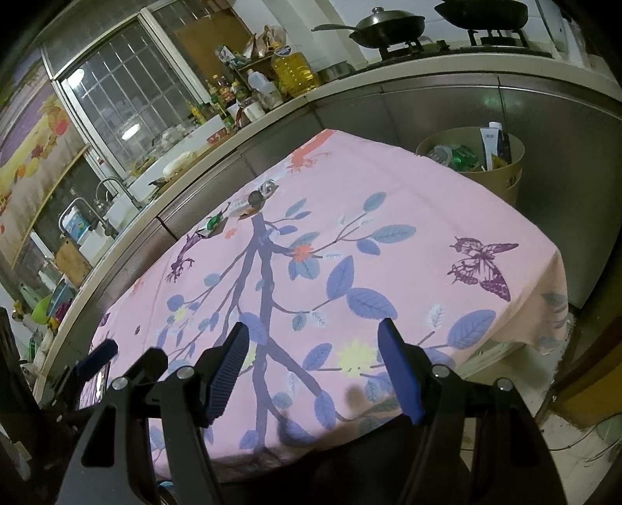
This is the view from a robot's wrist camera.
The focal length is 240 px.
Operator: The round tan waste bin at <502, 177> vs the point at <255, 72>: is the first one nearer the camera? Reply YES or NO.
Robot: YES
Operator: What's the range from the camera to the point at <237, 103>? A rough figure will do.
Robot: 1.03 m
Operator: What's the depth of the point at <381, 138> in this frame? A rough figure will do.
Robot: 0.73 m
Operator: I want to know how far the point at <381, 138> is from the round tan waste bin at <502, 177>. A rough figure will do.
Robot: 0.58 m
Operator: I need the depth offset of the point at <222, 87> relative to the point at <367, 162>, please. A rough figure will do.
Robot: 0.69 m
Operator: Estimate, in the real 3D scene, the distance from the point at <255, 72> to the point at <367, 162>. A rough figure will do.
Robot: 1.12 m
Operator: What's the distance from my viewpoint to the point at <353, 256>? A rough figure will do.
Robot: 0.25 m
Operator: Tell me the distance from the viewpoint to the point at <409, 229>. A rough figure will do.
Robot: 0.23 m
